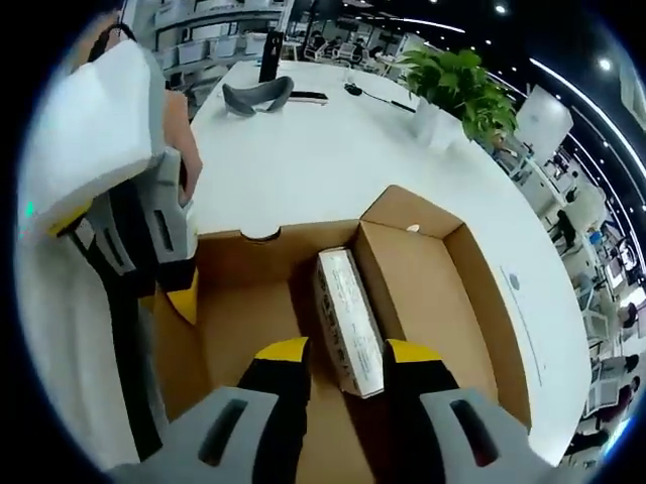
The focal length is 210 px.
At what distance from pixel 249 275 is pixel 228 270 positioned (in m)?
0.02

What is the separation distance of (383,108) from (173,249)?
0.78 m

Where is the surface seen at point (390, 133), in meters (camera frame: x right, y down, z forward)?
(0.143, -0.301, 0.502)

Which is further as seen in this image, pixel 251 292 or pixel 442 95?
pixel 442 95

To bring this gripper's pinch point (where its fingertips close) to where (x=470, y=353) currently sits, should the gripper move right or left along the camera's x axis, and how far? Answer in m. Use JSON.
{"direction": "right", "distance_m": 0.120}

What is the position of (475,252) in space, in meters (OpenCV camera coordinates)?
(0.167, 0.008, 0.218)

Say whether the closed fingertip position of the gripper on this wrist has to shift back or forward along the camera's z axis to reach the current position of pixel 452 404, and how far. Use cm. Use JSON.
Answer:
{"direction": "back", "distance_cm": 7.8}

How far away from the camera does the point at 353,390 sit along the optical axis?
5.18 inches

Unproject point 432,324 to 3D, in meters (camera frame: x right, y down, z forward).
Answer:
(0.074, 0.061, 0.145)

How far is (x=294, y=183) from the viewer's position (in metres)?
0.30

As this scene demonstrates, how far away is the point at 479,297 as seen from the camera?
0.673 feet

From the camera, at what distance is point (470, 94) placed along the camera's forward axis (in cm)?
34.4

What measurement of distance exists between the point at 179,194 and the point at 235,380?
6.33 inches

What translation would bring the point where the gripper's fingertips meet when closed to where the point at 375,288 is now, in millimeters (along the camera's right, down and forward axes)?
(17, -24, 22)

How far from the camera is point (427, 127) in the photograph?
496 millimetres

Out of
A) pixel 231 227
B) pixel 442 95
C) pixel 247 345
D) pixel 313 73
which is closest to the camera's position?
pixel 247 345

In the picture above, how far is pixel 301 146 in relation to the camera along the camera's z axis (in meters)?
0.36

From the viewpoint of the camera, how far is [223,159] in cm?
29.6

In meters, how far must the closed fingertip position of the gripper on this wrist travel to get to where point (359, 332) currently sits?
0.01

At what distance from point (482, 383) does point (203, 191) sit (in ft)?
1.38

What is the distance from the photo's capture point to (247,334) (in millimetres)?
176

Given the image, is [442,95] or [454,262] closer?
[454,262]

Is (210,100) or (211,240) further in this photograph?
(210,100)

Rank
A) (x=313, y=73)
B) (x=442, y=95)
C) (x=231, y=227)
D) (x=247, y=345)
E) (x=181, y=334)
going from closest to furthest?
(x=181, y=334)
(x=247, y=345)
(x=231, y=227)
(x=442, y=95)
(x=313, y=73)

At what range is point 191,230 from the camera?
10.3 cm

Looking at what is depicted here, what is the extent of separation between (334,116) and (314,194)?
1.052 ft

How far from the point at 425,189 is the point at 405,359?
1.235 feet
